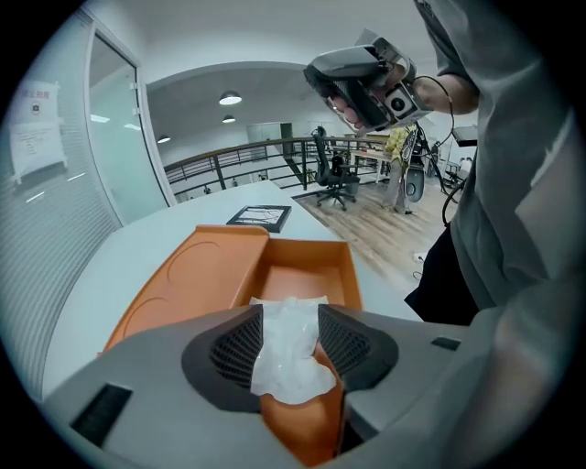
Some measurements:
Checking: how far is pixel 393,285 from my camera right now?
0.924 m

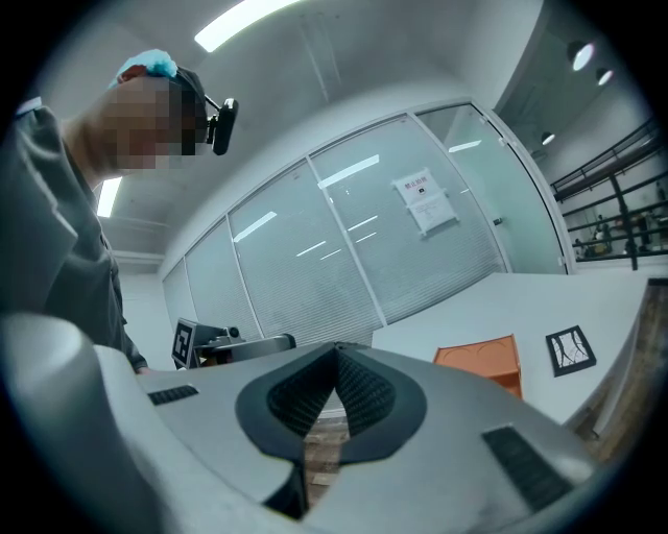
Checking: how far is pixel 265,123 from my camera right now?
1.489 m

